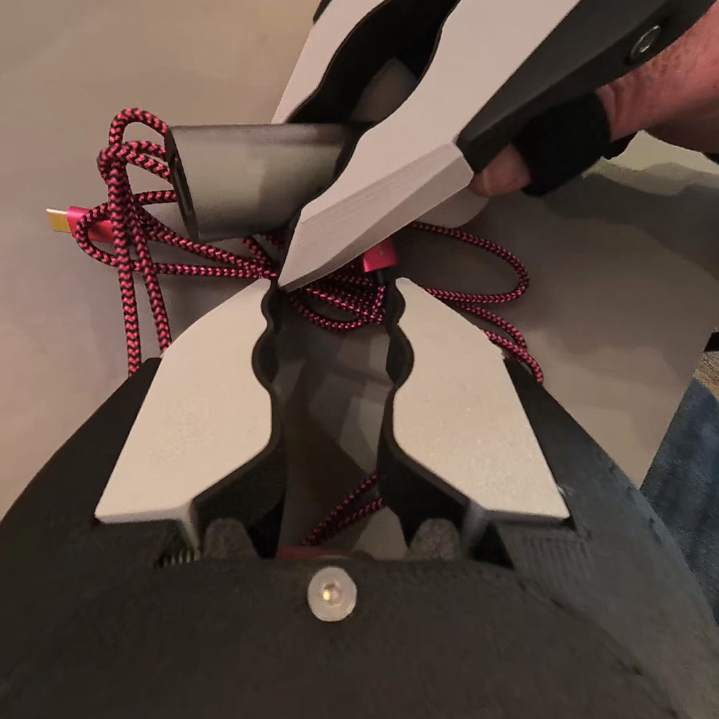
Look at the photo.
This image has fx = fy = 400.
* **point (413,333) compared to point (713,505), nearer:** point (413,333)
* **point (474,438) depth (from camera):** 7.7 centimeters
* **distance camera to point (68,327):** 12.5 centimeters
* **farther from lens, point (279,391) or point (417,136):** point (279,391)
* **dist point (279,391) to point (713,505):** 24.4 centimeters
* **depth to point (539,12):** 7.7 centimeters
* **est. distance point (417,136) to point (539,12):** 3.2 centimeters
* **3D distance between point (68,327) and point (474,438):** 12.9 centimeters
